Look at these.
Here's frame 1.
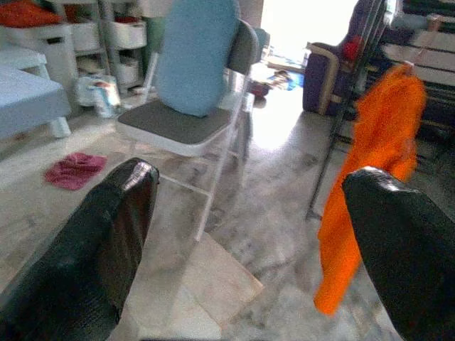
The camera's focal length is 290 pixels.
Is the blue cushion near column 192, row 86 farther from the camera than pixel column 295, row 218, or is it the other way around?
pixel column 295, row 218
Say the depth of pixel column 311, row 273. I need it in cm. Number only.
105.2
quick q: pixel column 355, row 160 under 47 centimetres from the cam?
No
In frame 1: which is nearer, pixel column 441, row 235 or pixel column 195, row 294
pixel column 441, row 235
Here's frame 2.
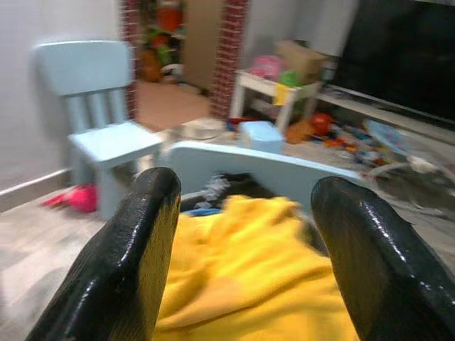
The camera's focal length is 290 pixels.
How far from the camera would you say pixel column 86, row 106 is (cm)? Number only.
121.6
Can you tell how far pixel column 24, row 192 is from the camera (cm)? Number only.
116.1
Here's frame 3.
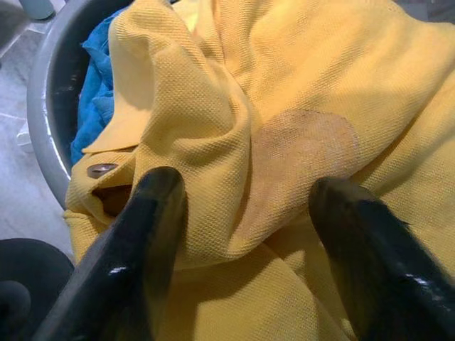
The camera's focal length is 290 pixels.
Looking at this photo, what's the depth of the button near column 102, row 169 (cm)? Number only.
12.0
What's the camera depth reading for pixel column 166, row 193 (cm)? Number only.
8.1
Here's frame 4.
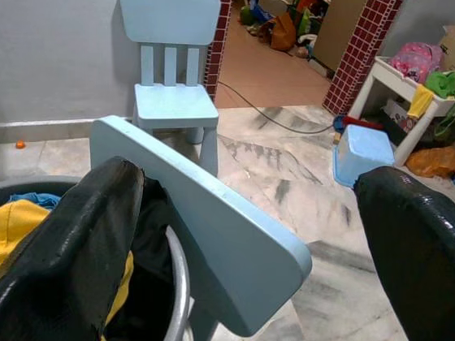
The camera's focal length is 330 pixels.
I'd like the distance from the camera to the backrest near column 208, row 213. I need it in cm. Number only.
41.1
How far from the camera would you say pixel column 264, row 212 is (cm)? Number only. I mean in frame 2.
36.0
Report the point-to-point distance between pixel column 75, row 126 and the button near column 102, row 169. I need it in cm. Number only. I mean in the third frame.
9.6
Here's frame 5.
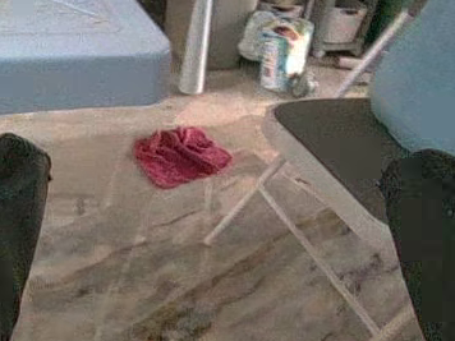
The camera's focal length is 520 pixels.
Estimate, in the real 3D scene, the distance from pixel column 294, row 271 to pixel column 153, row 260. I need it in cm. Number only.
32.9
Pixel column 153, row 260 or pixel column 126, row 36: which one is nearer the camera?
pixel column 126, row 36
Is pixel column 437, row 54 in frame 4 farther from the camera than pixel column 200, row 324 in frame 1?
Yes
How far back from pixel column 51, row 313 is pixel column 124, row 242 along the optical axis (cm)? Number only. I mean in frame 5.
18.7
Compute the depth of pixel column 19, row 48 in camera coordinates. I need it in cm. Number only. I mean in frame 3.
88.0
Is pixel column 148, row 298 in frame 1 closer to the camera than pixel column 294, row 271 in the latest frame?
Yes
